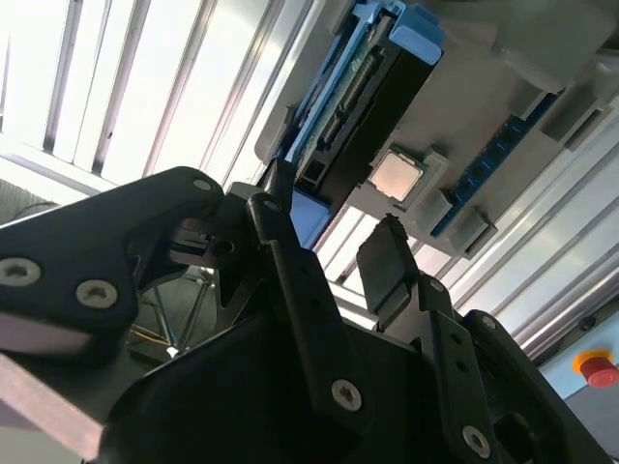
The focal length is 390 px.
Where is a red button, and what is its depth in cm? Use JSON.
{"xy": [601, 372], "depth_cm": 35.8}
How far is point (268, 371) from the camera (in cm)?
7.1
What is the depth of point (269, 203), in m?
0.113
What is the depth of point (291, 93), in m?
0.279
